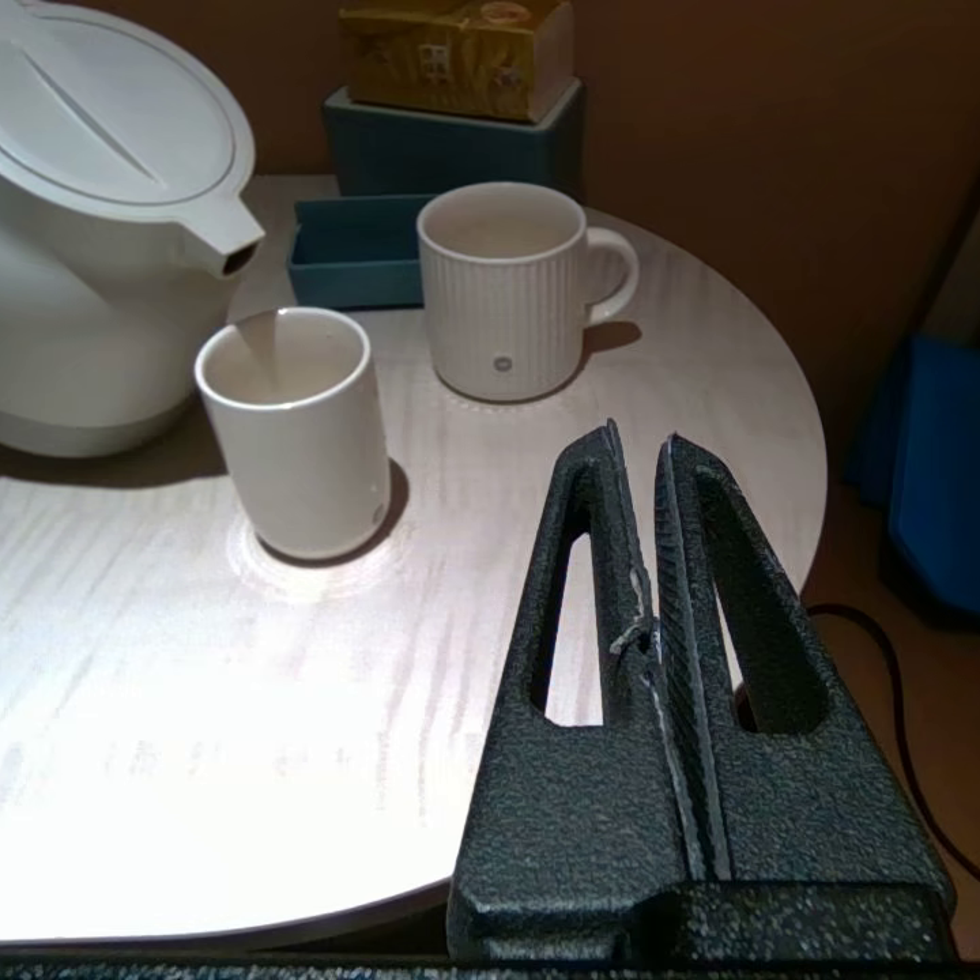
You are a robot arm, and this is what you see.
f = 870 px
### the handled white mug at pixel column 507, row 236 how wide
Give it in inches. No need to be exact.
approximately 5 inches

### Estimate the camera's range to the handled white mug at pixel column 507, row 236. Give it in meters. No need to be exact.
approximately 0.51 meters

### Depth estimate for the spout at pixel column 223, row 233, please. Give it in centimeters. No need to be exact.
approximately 35 centimeters

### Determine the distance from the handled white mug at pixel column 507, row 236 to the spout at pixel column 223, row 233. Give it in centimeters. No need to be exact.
approximately 19 centimeters

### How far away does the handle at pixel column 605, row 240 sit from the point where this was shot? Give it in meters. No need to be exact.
approximately 0.48 meters

